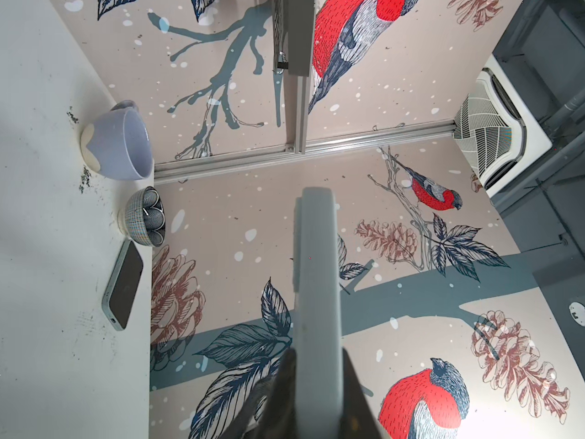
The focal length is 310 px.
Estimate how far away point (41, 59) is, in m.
0.433
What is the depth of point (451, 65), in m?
0.841
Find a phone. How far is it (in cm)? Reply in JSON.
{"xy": [124, 280], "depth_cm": 55.7}
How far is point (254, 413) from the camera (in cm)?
23.8
